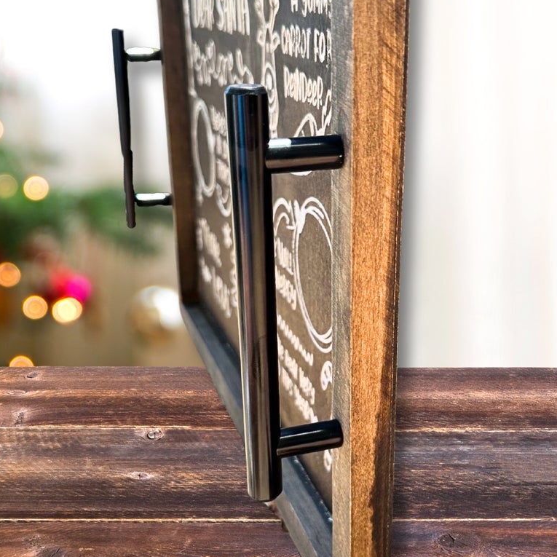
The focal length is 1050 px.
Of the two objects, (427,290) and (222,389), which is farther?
(427,290)

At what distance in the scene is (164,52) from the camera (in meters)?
0.97

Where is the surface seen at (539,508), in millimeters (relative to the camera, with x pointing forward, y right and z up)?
(620, 152, -133)

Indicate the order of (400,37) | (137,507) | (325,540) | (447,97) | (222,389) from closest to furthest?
1. (400,37)
2. (325,540)
3. (137,507)
4. (222,389)
5. (447,97)

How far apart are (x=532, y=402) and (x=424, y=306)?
1.72m

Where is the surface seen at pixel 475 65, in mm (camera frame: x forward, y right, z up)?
(2343, 446, 482)

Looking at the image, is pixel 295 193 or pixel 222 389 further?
pixel 222 389

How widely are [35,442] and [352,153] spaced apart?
40cm

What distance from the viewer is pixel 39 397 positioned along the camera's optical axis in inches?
31.7

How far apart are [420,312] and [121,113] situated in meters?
1.71

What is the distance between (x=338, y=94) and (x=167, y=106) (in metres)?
0.59

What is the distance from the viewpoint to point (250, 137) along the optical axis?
433 mm

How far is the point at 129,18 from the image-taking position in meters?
2.40

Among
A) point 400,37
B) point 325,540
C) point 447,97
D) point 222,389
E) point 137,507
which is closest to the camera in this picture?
point 400,37

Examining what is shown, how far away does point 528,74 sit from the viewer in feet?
7.69

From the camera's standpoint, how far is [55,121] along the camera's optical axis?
245 centimetres

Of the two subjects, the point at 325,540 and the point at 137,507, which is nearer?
the point at 325,540

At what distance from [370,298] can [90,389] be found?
0.43m

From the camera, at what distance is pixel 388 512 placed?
1.59 ft

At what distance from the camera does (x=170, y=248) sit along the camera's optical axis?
248 cm

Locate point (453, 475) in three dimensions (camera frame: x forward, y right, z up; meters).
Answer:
(0.67, 0.11, -0.12)

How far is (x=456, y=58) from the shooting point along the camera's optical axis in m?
2.34

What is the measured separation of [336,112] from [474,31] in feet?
6.56
